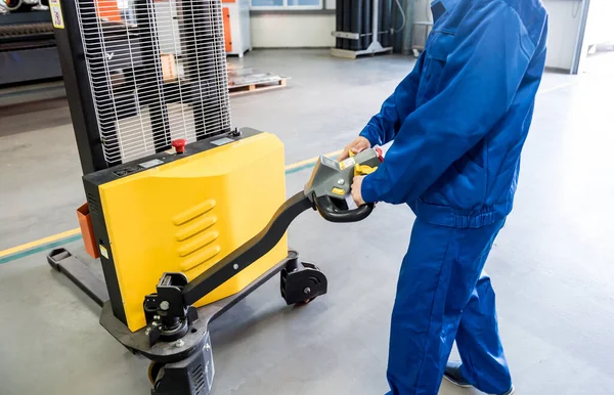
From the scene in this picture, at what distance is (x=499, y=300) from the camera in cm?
245

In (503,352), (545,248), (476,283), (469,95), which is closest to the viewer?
(469,95)

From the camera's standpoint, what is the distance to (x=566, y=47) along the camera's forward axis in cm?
728

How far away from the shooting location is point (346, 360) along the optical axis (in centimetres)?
209

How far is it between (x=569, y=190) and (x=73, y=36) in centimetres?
331

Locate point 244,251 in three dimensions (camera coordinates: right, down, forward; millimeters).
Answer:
(-214, 183, 1722)

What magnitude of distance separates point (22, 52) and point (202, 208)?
4.68 metres

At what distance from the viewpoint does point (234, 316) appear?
7.75 ft

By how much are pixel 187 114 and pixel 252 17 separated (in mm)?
8266

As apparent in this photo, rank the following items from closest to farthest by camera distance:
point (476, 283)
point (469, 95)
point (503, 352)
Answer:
point (469, 95) → point (476, 283) → point (503, 352)

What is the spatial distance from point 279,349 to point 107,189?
98cm

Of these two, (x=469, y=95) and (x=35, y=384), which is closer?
(x=469, y=95)

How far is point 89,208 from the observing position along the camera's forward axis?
72.1 inches

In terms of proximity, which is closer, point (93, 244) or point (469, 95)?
point (469, 95)

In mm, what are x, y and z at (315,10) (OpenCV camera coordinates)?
(166, -3568, 9664)

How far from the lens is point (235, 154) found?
6.68ft

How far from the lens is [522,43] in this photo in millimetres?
1195

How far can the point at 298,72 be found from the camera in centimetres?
770

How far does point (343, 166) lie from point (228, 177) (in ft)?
2.05

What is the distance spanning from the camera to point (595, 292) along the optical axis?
251cm

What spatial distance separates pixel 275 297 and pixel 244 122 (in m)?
3.03

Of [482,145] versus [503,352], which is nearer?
[482,145]

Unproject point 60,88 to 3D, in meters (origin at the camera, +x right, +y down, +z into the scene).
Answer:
(-3.30, -1.46, 6.79)
